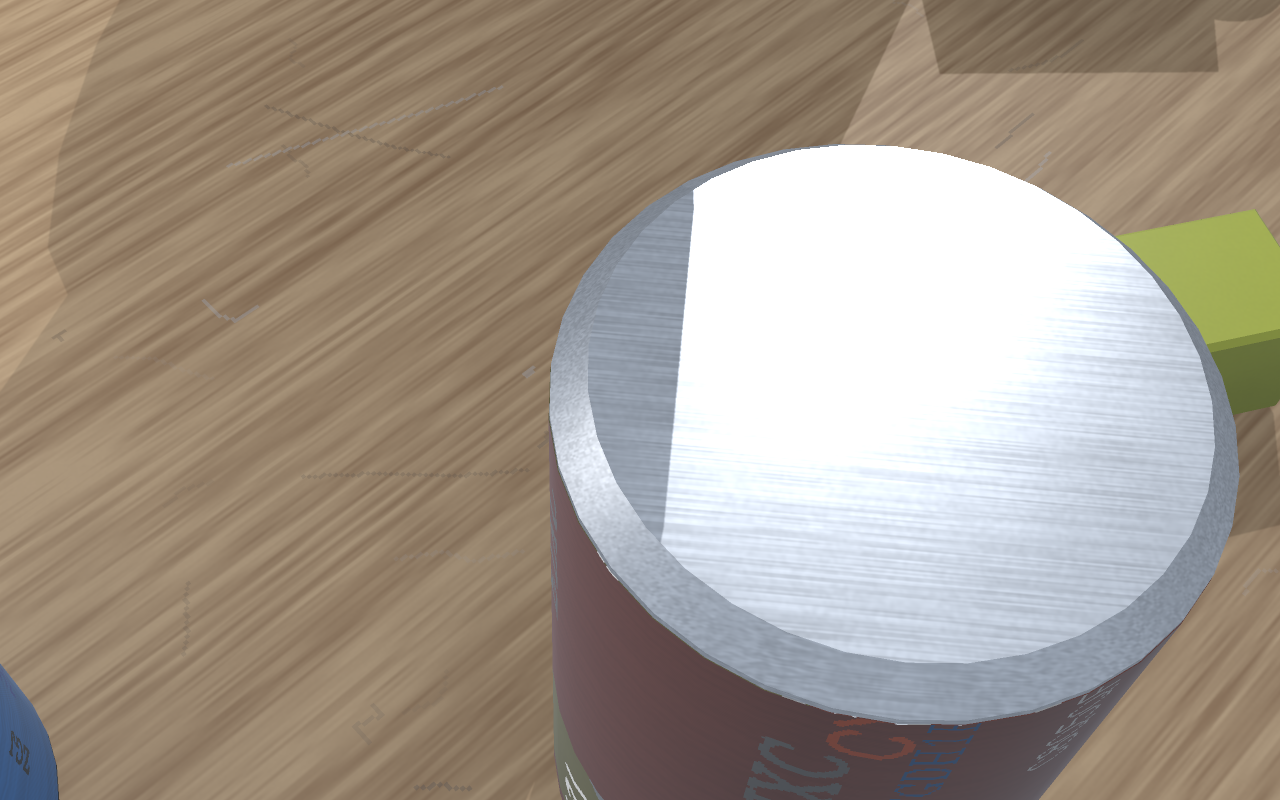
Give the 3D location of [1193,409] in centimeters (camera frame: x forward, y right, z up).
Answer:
(15.3, 5.8, -0.1)

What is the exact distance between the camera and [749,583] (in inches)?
5.49

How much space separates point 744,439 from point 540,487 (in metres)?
0.127

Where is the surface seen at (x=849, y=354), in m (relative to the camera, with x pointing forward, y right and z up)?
(0.155, 0.022, 0.005)

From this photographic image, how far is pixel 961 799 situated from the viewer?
158 millimetres

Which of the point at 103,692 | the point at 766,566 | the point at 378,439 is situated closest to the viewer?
the point at 766,566

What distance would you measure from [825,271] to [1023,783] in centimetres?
6.1

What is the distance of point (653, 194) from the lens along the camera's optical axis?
314 millimetres

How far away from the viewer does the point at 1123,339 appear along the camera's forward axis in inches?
6.21

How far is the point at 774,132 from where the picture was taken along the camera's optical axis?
32.5cm

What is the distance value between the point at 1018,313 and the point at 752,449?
35mm

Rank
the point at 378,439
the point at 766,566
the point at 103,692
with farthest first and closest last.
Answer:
the point at 378,439 > the point at 103,692 > the point at 766,566

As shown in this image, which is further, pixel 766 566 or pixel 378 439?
pixel 378 439

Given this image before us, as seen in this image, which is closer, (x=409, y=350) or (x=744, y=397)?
(x=744, y=397)

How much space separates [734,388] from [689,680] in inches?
1.19

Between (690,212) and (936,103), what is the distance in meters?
0.184

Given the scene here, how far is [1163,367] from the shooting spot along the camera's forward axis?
15.6 cm

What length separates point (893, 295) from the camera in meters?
0.160

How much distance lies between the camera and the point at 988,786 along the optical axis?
6.16 inches

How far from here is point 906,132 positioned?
0.327 meters

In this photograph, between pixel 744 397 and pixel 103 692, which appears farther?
pixel 103 692

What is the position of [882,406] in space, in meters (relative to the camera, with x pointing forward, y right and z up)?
(0.152, 0.025, -0.001)
